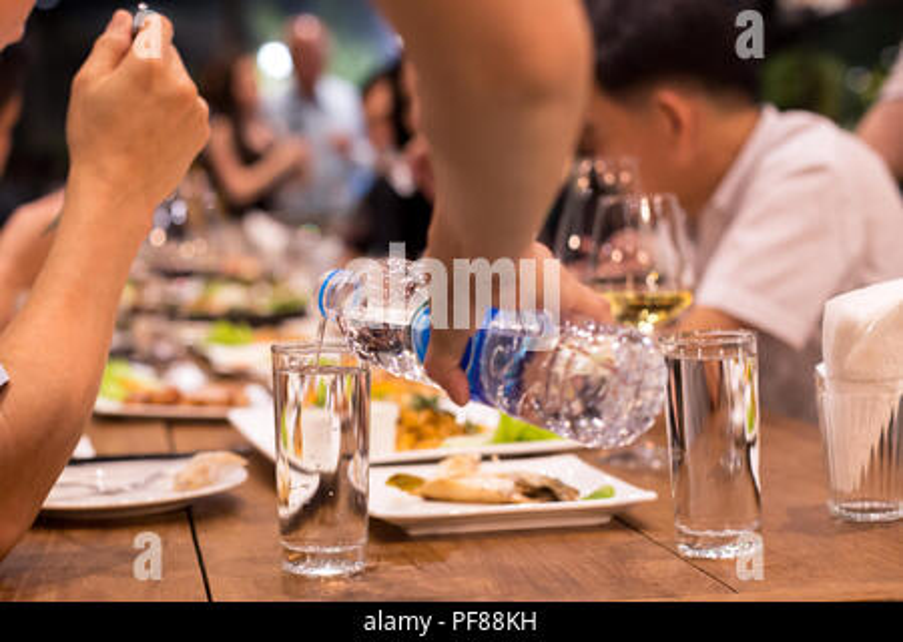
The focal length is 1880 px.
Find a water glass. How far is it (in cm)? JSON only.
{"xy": [322, 458], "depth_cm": 114.6}
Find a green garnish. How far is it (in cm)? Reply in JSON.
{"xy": [520, 432], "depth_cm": 144.0}
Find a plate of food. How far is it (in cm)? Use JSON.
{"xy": [498, 494], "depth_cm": 122.1}
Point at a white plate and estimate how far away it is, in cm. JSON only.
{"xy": [386, 426], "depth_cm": 143.6}
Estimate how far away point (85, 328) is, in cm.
118.8
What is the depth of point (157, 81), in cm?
120.2
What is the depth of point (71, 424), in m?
1.174
